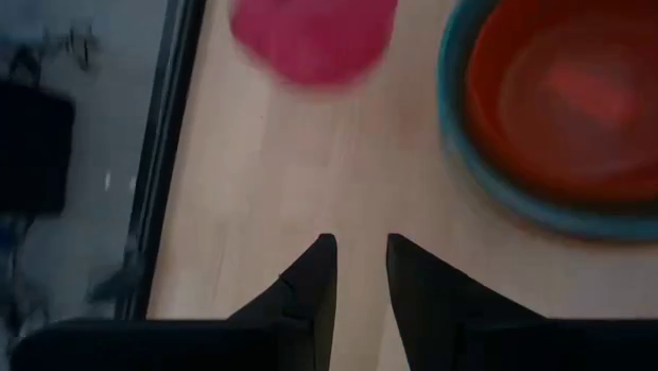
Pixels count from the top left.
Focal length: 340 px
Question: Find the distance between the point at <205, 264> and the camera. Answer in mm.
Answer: 406 mm

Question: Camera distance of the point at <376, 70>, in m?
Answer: 0.341 m

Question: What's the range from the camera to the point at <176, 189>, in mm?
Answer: 435 mm

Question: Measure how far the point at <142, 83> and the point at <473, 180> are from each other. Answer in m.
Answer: 1.703 m

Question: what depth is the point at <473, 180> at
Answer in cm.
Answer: 29.5 cm

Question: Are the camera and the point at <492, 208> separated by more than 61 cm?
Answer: no

